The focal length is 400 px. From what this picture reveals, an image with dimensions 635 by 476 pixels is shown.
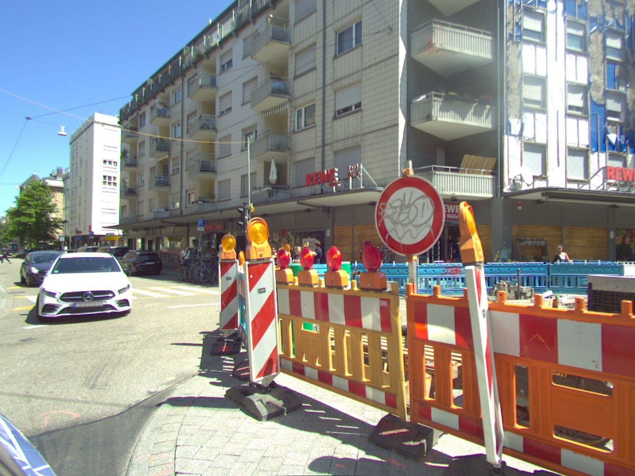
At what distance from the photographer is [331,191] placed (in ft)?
58.4

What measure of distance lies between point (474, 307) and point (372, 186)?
669 centimetres

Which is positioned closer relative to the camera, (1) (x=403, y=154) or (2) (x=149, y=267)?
(1) (x=403, y=154)

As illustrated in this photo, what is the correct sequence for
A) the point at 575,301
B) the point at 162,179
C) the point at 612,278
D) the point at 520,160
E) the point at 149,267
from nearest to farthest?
the point at 612,278 < the point at 575,301 < the point at 520,160 < the point at 149,267 < the point at 162,179

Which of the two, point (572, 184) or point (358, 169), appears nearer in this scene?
point (358, 169)

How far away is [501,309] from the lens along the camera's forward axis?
10.7 meters

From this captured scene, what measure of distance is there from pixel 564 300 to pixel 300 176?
40.5 feet

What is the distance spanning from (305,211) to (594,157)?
13.2 meters

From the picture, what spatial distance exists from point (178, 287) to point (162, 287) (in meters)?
0.88

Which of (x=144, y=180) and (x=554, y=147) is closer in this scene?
(x=554, y=147)

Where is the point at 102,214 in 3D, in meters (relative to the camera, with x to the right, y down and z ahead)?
(-28.70, -3.12, 53.33)

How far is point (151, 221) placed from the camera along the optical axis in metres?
31.5

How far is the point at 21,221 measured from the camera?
67.9 metres

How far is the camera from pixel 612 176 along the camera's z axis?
1479cm

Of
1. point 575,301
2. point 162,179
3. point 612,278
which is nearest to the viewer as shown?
point 612,278

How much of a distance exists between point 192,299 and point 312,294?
4680 mm

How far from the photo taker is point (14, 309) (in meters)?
10.9

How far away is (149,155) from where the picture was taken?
31890mm

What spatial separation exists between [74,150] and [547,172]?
200 ft

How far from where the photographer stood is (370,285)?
6.58 metres

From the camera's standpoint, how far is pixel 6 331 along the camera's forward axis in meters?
7.93

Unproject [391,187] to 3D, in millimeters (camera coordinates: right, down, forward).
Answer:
(2882, -1935, 15378)

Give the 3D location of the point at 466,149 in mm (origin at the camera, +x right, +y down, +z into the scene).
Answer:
(6375, -3689, 16877)
